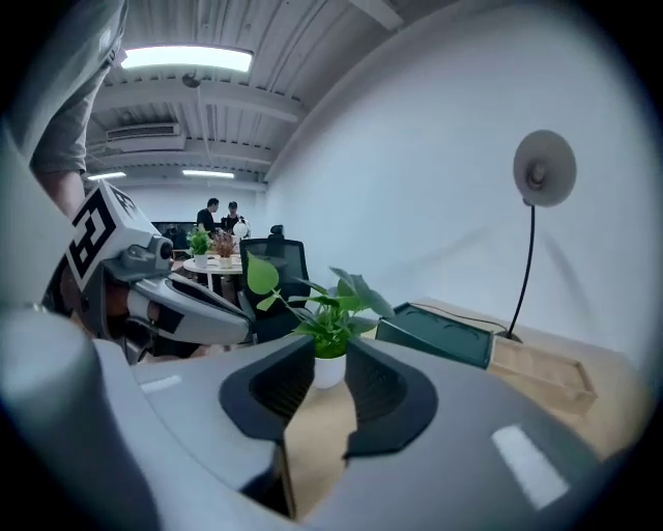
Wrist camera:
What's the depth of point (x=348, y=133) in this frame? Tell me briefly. About 109.4cm.
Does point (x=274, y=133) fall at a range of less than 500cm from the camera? Yes
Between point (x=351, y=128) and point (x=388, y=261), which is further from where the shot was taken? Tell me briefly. Point (x=351, y=128) is farther.
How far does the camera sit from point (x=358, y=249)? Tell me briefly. 110.1cm from the camera.
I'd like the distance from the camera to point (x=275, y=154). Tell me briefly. 286.5cm from the camera.
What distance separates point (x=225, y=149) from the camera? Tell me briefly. It's 245.4cm away.
